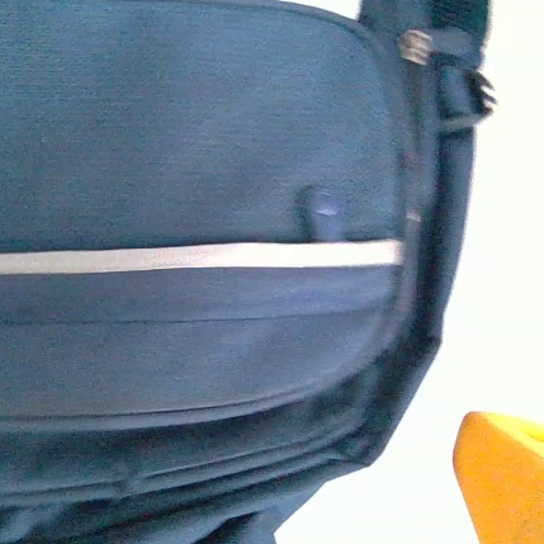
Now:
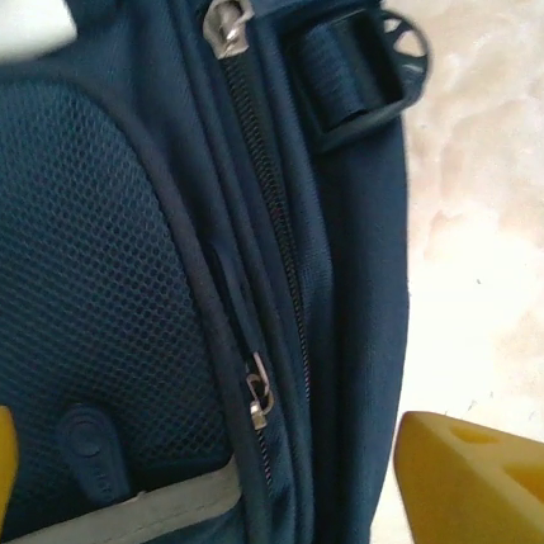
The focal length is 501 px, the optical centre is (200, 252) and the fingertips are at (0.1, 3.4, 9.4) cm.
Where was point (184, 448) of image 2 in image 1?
[375, 227]
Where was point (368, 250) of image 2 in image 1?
[455, 183]
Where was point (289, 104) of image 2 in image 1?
[434, 96]
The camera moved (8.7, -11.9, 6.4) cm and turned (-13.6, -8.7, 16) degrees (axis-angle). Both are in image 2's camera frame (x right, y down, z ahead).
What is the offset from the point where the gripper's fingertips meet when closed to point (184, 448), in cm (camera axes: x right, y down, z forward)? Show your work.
Match in image 1: (375, 227)
Lens distortion: small
Without the rotation = (375, 227) rotated by (13.6, 8.7, -16) degrees = (444, 33)
Shift in y = 33 - 448 = -415 px
Pixels from centre = 33 - 252 = -219 px
Depth = (focal length * move down - pixels from centre * move ahead) / shift = (501 * (-11.9) - (-219) * 6.4) / (-415) = (-5961.9 - (-1401.6)) / (-415) = -4560.3 / (-415) = 11.0 cm
Right of the camera = (x - centre x) * depth / focal length = (184 - 200) * 11.0 / 501 = -0.4 cm
Down from the camera = (y - centre y) * depth / focal length = (448 - 252) * 11.0 / 501 = 4.3 cm
Offset = (right, down, depth) - fingertips = (-0.4, 4.3, 11.0) - (0.1, 3.4, 9.4) = (-0.5, 0.9, 1.6) cm
If I closed now, would that point be between the fingertips? maybe
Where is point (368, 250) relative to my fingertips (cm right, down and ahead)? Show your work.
Match in image 1: (455, 183)
Lens distortion: small
Without the rotation = (455, 183) rotated by (13.6, 8.7, -16) degrees = (533, -52)
Shift in y = -52 - 250 = -302 px
Pixels from centre = -52 - 252 = -304 px
Depth = (focal length * move down - pixels from centre * move ahead) / shift = (501 * (-11.9) - (-304) * 6.4) / (-302) = (-5961.9 - (-1945.6)) / (-302) = -4016.3 / (-302) = 13.3 cm
Right of the camera = (x - centre x) * depth / focal length = (368 - 200) * 13.3 / 501 = 4.5 cm
Down from the camera = (y - centre y) * depth / focal length = (250 - 252) * 13.3 / 501 = -0.1 cm
Offset = (right, down, depth) - fingertips = (4.5, -0.1, 13.3) - (0.1, 3.4, 9.4) = (4.4, -3.5, 3.9) cm
If I closed now, would that point be between the fingertips? no
